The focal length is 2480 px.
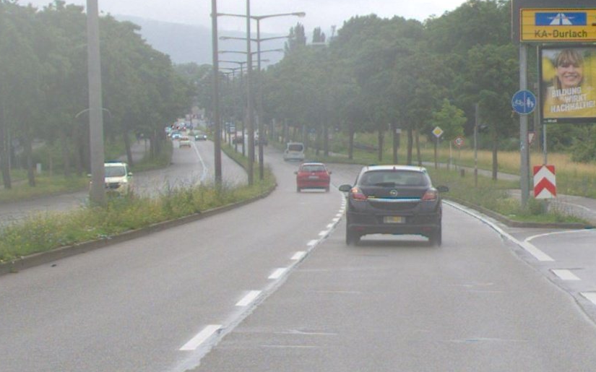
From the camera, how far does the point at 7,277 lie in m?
28.3

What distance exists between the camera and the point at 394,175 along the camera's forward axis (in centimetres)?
4248

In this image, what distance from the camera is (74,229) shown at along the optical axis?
36989 millimetres

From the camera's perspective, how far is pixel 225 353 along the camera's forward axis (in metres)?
18.0

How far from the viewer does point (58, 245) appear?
1369 inches

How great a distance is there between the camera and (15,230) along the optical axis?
1357 inches

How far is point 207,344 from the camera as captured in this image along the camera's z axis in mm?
18797

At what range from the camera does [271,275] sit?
95.6 feet
